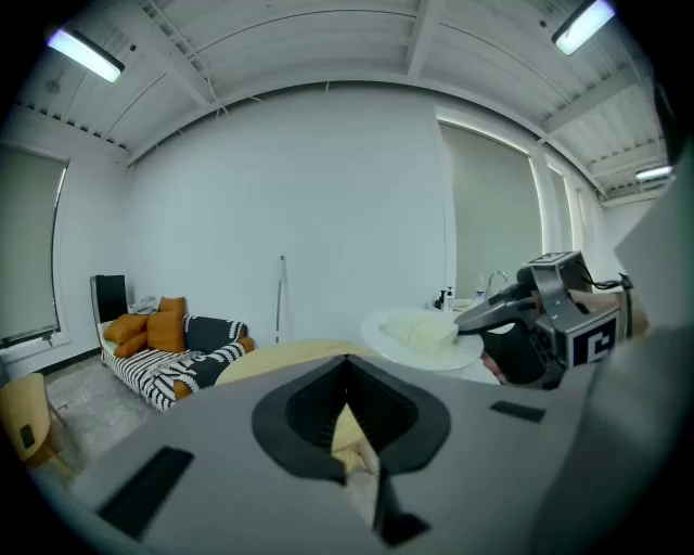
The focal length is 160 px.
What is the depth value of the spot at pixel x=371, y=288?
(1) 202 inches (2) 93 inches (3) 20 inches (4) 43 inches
(4) 43 inches

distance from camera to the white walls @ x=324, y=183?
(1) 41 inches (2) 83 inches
(1) 41 inches

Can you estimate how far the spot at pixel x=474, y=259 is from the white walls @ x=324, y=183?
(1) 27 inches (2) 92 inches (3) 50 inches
(3) 50 inches

